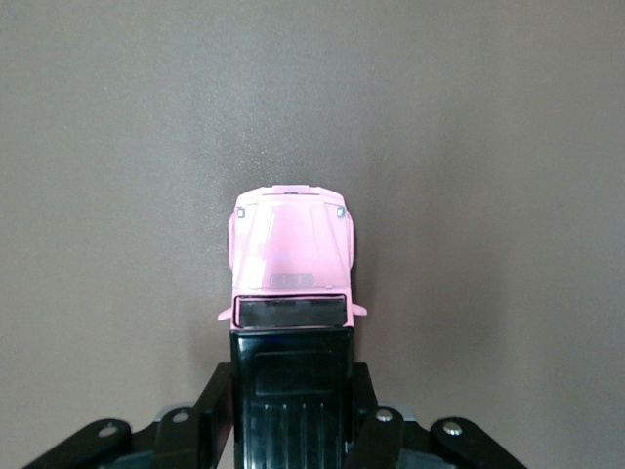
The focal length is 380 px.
What depth would a depth sensor at the camera report for the pink jeep toy at column 289, row 256 (centimetres)? A rough figure will do. Write numbers in words.
fourteen centimetres
What depth would a depth sensor at the camera report for the bare brown table at column 117, row 146 (centimetres)? A rough figure will do. Write numbers in words.
seventeen centimetres
What depth would a depth sensor at the camera report for pixel column 552, row 298 (centimetres)? A rough figure will do. Write numbers in words.
eighteen centimetres
What depth would a depth sensor at the camera report for pixel column 139, row 143 (centimetres)? A rough figure will do. Write numbers in words.
seventeen centimetres
What depth would a depth sensor at the camera report for pixel column 170, row 369 (centimetres)? A rough figure will do. Write numbers in words.
seventeen centimetres
What depth would a depth sensor at the camera report for pixel column 93, row 160 (centimetres)? A rough figure will do. Write numbers in words.
seventeen centimetres
From this vantage point, how far off is pixel column 245, row 290 (centimetres)? A rough figure will do. Write numbers in words.
fourteen centimetres
need distance the bare brown table at column 117, row 146 to pixel column 156, row 407
Use centimetres. A rough figure will do. Write numbers in words.
twelve centimetres
